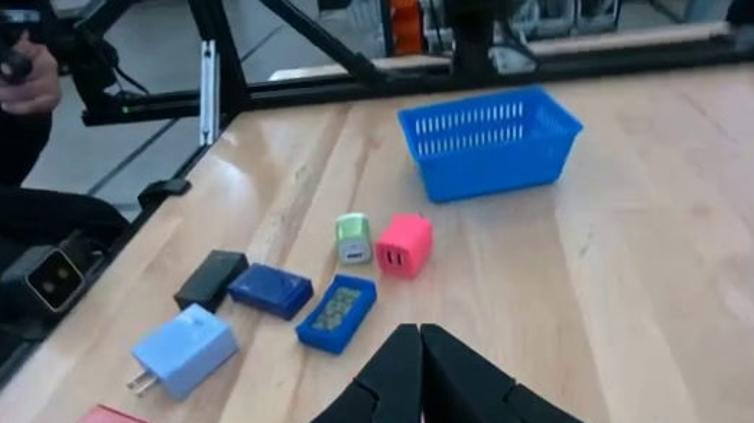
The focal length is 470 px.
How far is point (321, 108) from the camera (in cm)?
69.3
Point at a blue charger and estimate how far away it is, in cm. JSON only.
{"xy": [191, 345], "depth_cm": 31.6}
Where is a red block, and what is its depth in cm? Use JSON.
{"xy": [406, 240], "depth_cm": 36.4}
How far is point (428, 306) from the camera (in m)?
0.350
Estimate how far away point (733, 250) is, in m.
0.346
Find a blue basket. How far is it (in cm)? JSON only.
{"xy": [480, 130], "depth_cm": 50.4}
